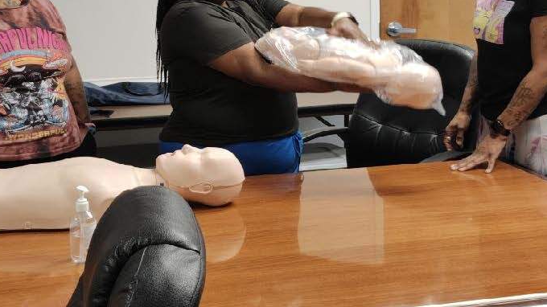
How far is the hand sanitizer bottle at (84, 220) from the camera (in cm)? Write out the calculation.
Edge pixels: (85, 187), (74, 263)
Actual span: about 16.4 cm
Span in pixels = sqrt((85 - 74)^2 + (263 - 187)^2) = 77 px
Focal length: about 810 px
Distance from the camera = focal length * actual span / span in pixels = 810 * 16.4 / 77 = 172.5 cm
